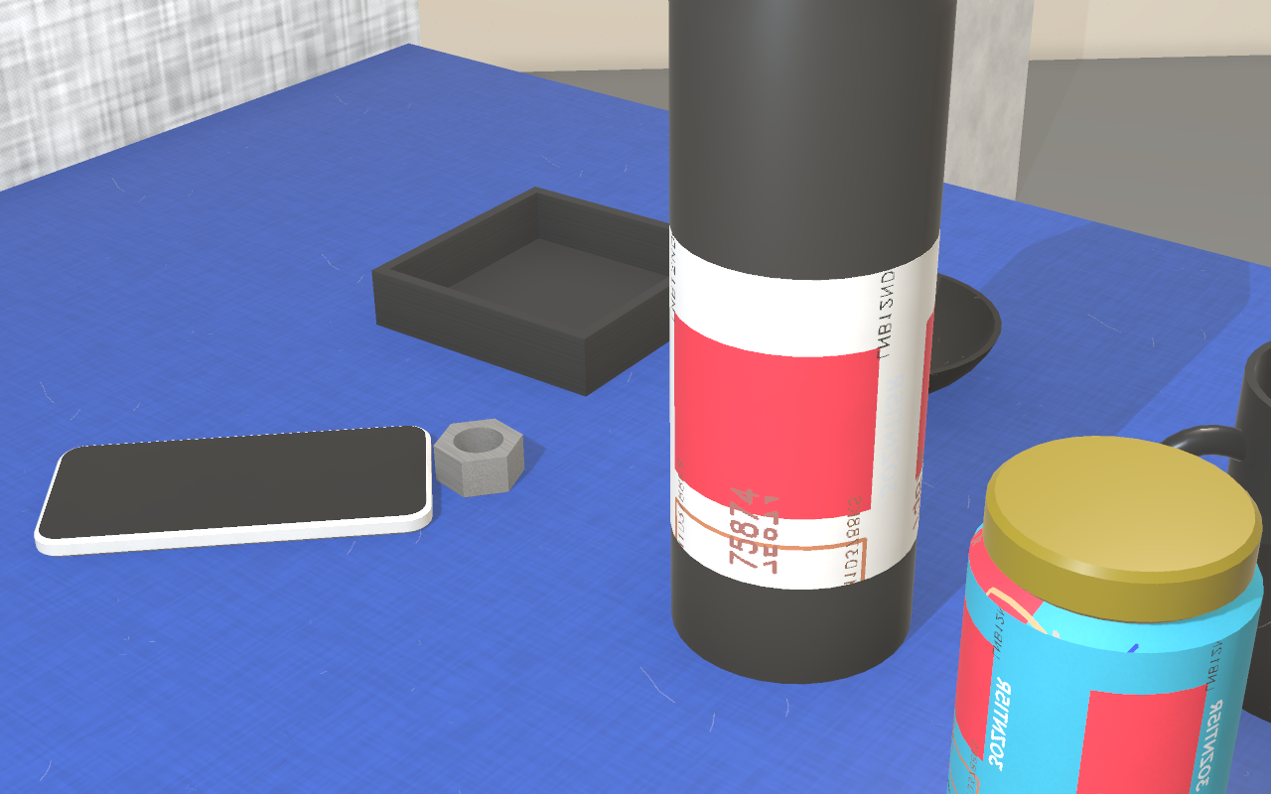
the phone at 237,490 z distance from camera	73.2 centimeters
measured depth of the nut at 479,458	73.4 centimeters
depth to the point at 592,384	81.4 centimeters
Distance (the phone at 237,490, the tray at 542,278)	23.6 centimeters
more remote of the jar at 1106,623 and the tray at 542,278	the tray
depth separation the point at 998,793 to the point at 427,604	20.4 centimeters
